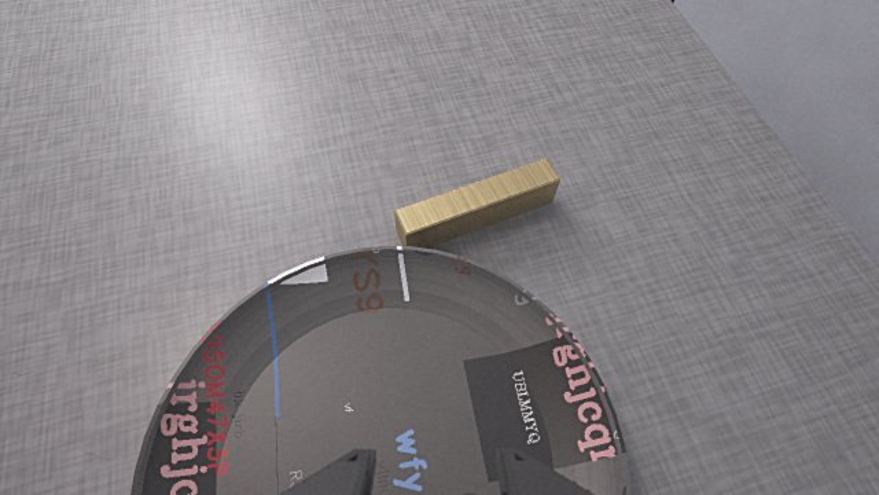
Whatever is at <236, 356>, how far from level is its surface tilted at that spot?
Approximately 25°.
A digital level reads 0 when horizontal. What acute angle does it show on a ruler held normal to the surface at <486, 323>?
Approximately 68°.
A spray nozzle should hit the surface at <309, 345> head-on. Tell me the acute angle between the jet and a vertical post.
Approximately 0°.
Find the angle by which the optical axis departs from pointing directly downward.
Approximately 29°.
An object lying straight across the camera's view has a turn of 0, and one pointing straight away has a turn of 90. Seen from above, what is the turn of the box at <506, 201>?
Approximately 24°.
